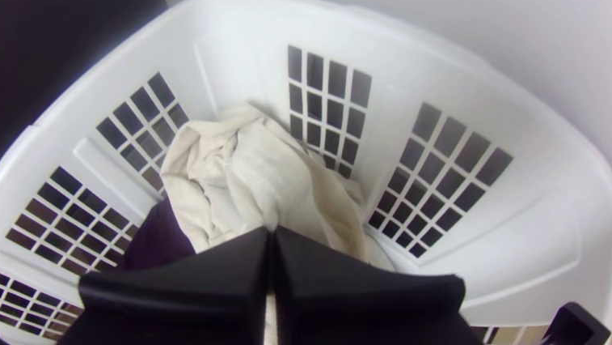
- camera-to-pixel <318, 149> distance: 0.30 metres
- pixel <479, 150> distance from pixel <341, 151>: 0.14 metres
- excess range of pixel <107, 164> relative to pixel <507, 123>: 0.07 metres
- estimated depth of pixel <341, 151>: 0.28 metres
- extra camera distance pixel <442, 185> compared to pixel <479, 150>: 0.04 metres
